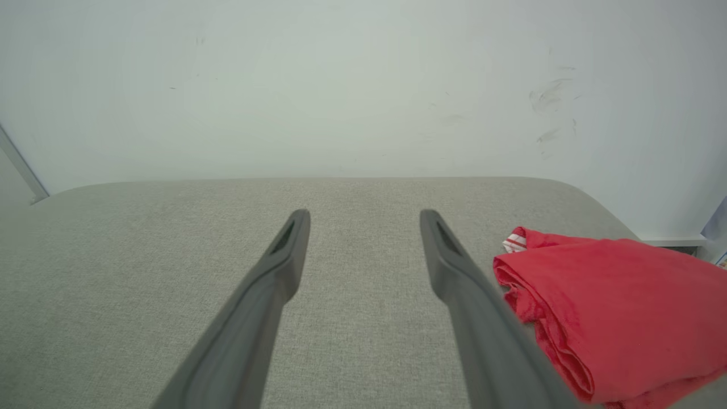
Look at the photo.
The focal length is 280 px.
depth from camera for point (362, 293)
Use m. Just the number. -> 0.287
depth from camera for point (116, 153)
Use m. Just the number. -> 0.749
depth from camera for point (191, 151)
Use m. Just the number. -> 0.719
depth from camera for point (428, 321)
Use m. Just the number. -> 0.260
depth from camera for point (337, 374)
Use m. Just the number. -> 0.227
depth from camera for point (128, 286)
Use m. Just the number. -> 0.311
